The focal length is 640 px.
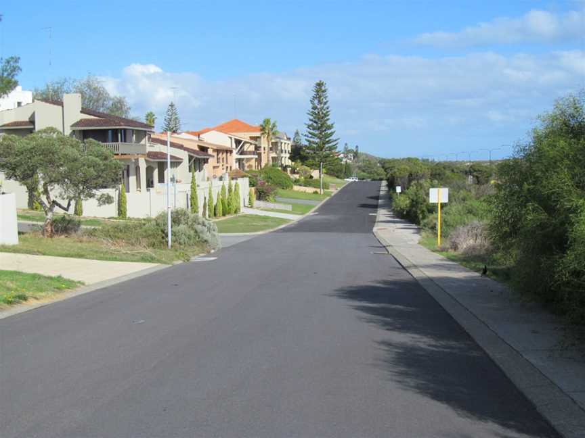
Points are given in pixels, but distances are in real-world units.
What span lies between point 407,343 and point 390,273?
11.5m

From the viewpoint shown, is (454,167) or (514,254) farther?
(454,167)

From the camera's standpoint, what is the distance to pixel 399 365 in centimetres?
826

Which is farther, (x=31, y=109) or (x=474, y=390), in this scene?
(x=31, y=109)

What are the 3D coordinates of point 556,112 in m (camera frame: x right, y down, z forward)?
(4.78, -1.93, 11.65)

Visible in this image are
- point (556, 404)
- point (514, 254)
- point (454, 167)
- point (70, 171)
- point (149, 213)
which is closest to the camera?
point (556, 404)

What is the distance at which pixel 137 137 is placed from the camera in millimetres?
56094

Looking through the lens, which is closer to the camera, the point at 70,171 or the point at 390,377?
the point at 390,377

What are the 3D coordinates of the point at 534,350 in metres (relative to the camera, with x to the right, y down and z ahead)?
(3.42, 1.86, 9.09)

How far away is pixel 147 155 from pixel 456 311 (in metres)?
46.3

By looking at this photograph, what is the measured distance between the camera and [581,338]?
913 cm

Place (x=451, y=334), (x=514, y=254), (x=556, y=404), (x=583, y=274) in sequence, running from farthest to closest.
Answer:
(x=514, y=254) → (x=451, y=334) → (x=583, y=274) → (x=556, y=404)

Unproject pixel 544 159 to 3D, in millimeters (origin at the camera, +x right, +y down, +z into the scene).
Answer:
(4242, -996, 10828)

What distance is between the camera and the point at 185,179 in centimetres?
6569

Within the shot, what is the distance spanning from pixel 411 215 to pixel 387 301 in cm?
4743

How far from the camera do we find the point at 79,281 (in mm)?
17453

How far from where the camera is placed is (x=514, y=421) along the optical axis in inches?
243

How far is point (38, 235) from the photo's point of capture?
28125mm

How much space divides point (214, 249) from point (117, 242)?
515 centimetres

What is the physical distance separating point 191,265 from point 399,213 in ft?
154

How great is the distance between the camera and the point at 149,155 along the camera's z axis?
56.5 metres

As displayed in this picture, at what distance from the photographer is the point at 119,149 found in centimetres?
5203

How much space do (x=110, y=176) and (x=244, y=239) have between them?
14.6 meters
